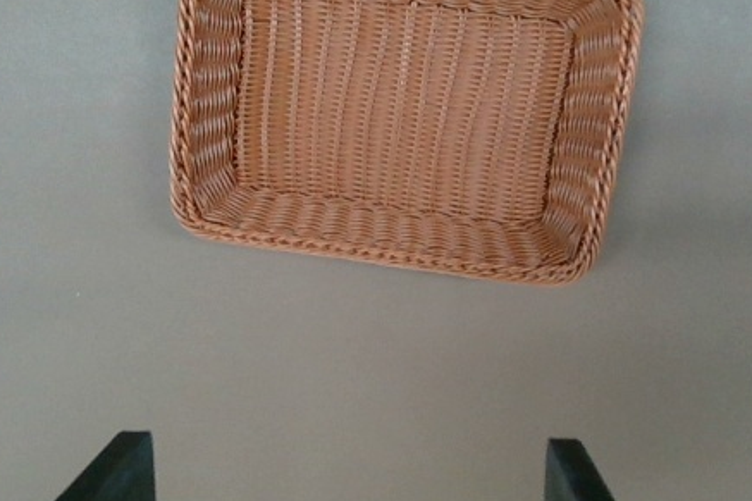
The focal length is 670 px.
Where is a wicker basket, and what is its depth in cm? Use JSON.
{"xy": [400, 102], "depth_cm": 56.7}
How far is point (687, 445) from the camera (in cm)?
63.7
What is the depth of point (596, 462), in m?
0.643
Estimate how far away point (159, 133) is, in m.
0.579
